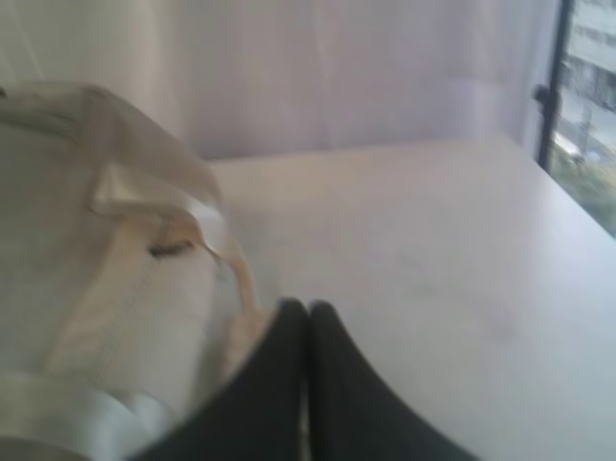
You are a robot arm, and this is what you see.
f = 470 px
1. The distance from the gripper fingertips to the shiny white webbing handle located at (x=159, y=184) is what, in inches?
11.8 inches.
